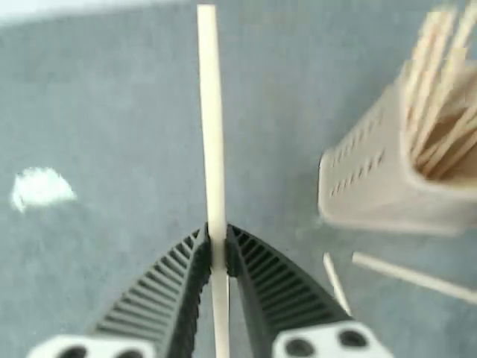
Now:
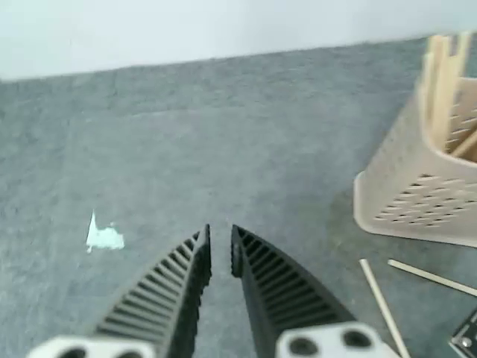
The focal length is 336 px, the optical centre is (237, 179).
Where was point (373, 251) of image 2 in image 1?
[337, 243]
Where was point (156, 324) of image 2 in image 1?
on the gripper
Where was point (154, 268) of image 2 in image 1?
on the gripper
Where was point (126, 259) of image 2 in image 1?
[64, 270]
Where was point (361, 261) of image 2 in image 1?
[325, 256]
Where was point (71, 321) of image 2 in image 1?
[10, 343]
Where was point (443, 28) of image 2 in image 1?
out of view
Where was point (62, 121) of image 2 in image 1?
out of view
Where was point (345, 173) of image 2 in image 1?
[311, 154]
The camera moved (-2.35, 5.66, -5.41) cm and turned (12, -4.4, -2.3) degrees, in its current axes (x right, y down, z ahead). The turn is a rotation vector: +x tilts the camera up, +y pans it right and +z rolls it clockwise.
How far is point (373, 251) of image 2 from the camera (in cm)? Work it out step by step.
Same point in image 1: (337, 243)
Lens distortion: small
Corrected for the turn = (337, 243) rotated by (-12, 4.4, 2.3) degrees = (369, 328)
Disparity in y = 328 - 251 = 77 px
Pixels from centre = 328 - 179 = 149 px
Depth = (focal length * move down - pixels from centre * move ahead) / disparity = (336 * 5.66 - 149 * (-5.41)) / 77 = (1901.76 - (-806.09)) / 77 = 2707.85 / 77 = 35.2 cm
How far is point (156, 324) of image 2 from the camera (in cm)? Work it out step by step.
Same point in image 1: it moves with the camera, so can't triangulate
Depth by eye ≈ 8.2 cm
